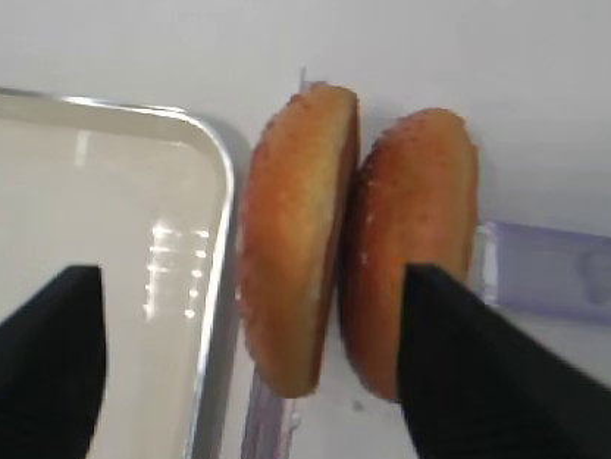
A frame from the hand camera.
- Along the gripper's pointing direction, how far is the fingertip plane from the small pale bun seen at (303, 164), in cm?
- 6.4 centimeters more.
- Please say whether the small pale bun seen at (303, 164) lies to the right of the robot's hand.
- yep
